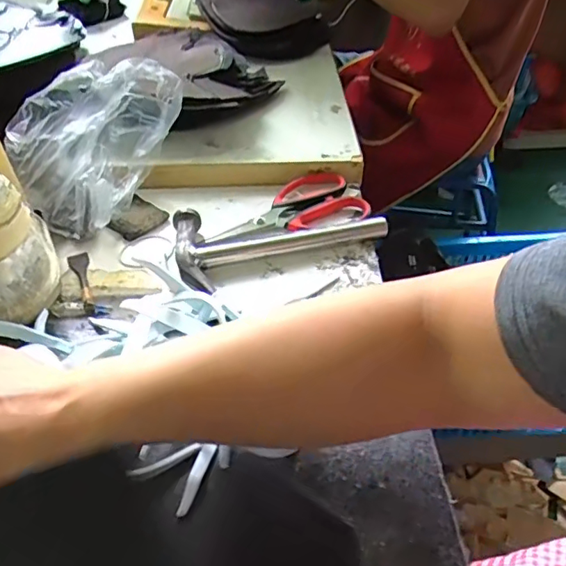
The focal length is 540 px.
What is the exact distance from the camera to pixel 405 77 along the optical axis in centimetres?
97.6

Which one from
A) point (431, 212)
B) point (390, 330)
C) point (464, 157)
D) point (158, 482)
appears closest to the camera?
point (390, 330)

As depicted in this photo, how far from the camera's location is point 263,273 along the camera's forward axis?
525 mm

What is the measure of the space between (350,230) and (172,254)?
0.590 ft

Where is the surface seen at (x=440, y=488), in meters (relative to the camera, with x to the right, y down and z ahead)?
(0.102, 0.133, 0.350)

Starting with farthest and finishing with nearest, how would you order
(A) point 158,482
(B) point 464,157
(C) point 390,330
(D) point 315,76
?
(B) point 464,157, (D) point 315,76, (A) point 158,482, (C) point 390,330

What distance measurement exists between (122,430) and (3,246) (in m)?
0.193

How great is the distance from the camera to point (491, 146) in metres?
1.092

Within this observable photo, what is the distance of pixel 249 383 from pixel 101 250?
12.18 inches

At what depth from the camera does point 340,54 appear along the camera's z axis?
3.991 ft

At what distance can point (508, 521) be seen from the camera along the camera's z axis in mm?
1023

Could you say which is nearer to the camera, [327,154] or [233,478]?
[233,478]

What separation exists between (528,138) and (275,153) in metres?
1.725

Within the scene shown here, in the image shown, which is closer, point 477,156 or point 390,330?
point 390,330

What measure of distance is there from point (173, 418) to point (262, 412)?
0.168 feet

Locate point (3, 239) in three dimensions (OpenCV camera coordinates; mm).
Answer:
(-210, -33, 406)

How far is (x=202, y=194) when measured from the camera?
0.617 metres

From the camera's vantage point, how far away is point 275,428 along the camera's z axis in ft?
1.042

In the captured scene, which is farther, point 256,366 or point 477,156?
point 477,156

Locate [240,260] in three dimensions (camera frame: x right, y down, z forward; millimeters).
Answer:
(-42, -22, 526)

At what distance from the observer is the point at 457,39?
0.884m

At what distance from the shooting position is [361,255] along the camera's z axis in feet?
1.796

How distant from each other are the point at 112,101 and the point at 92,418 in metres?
0.331
